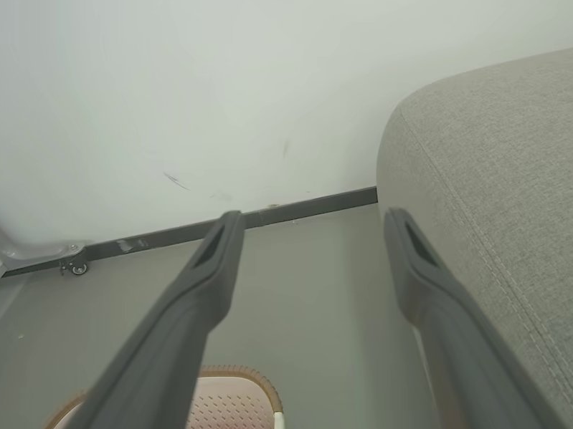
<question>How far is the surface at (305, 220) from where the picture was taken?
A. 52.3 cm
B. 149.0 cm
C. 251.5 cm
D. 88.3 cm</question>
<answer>D. 88.3 cm</answer>
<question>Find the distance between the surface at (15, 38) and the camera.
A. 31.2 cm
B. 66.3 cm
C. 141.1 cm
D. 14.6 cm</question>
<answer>B. 66.3 cm</answer>
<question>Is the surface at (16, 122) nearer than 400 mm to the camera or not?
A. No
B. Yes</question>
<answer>A. No</answer>
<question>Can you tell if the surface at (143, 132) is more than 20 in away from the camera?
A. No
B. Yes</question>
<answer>B. Yes</answer>
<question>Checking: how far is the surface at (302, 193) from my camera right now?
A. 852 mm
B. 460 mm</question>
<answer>A. 852 mm</answer>
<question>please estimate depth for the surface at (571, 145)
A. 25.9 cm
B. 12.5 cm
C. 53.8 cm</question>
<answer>A. 25.9 cm</answer>
